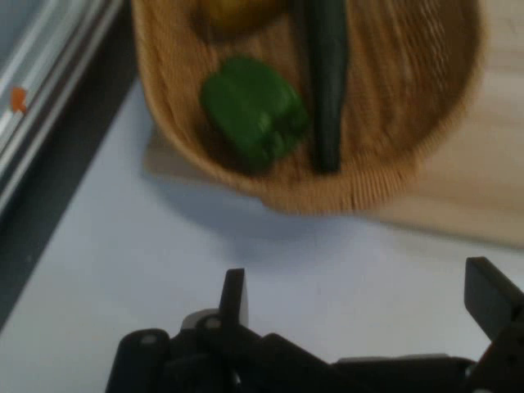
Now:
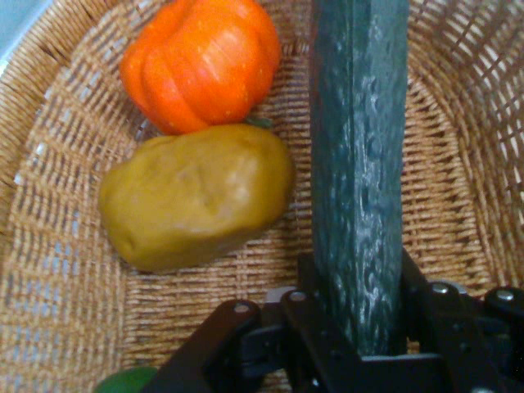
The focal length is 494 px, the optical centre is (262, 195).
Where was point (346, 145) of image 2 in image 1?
out of view
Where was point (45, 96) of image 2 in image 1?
out of view
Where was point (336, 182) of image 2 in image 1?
out of view
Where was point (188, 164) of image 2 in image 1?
out of view
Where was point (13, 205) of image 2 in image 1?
out of view
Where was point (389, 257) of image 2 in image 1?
out of view
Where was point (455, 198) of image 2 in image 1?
out of view
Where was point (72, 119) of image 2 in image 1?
out of view
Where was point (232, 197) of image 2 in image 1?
out of view
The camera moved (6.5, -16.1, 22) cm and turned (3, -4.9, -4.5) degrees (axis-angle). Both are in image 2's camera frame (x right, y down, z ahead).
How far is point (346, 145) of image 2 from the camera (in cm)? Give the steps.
In image 1: out of view, so can't triangulate
Depth ≈ 14.7 cm
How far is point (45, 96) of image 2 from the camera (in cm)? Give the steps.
In image 1: out of view, so can't triangulate
Depth ≈ 25.2 cm
